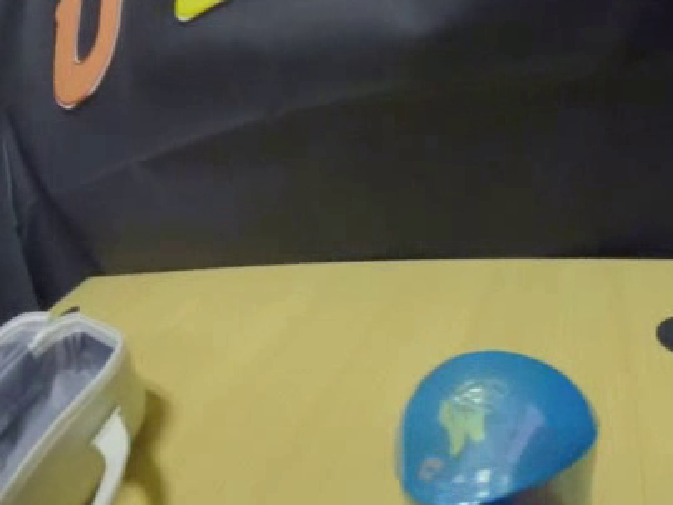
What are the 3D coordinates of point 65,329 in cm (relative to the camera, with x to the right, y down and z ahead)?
(-28.1, 6.9, 50.1)

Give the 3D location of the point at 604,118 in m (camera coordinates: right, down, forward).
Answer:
(0.259, -0.168, 0.500)

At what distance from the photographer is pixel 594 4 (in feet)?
1.48

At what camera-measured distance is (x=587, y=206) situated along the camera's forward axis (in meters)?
0.54

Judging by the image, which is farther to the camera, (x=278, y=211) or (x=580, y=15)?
(x=278, y=211)

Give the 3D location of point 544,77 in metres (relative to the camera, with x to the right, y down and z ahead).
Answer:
(0.195, -0.213, 0.508)

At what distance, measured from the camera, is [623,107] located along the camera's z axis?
0.49m

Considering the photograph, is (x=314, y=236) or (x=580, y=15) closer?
(x=580, y=15)

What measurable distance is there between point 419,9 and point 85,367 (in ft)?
1.71

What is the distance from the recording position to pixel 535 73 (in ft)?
1.68

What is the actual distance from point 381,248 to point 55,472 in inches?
18.40

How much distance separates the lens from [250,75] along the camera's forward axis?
2.110ft

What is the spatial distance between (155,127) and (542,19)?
516mm

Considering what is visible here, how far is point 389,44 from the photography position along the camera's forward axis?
56.1 centimetres

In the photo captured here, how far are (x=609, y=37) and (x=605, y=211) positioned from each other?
0.709 feet

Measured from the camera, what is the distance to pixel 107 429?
358 millimetres

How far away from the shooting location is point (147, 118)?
729 mm

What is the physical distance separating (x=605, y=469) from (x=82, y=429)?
1.154 feet

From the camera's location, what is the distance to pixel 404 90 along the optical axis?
0.57m

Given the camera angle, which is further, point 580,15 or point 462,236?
point 462,236

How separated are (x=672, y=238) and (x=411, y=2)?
0.41m
